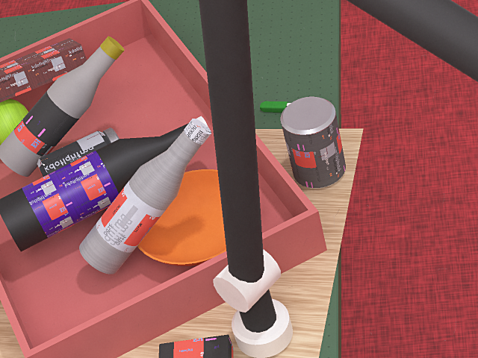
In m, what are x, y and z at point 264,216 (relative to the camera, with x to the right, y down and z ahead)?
(0.035, 0.051, 1.499)

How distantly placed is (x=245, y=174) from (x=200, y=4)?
8.81 inches

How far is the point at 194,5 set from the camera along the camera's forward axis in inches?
74.33

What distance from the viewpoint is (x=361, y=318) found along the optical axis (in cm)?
227.4

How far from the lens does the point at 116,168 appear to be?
1.470 meters

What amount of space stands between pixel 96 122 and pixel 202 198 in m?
0.272

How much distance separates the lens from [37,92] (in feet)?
5.898

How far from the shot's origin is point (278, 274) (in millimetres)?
1282

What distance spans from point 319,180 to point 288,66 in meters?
0.282

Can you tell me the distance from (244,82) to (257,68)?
736 millimetres

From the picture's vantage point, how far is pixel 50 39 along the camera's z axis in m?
1.771

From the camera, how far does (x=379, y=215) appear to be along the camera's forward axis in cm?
246.5

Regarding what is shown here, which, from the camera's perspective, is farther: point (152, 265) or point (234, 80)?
point (152, 265)

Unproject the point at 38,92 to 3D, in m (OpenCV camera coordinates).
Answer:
(-0.326, -0.141, 1.799)

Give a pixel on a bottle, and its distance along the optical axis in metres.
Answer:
[57, 111], 1.544 metres

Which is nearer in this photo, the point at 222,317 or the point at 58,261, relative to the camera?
the point at 222,317

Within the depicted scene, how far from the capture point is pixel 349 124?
106.10 inches

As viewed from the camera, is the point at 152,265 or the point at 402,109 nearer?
the point at 152,265
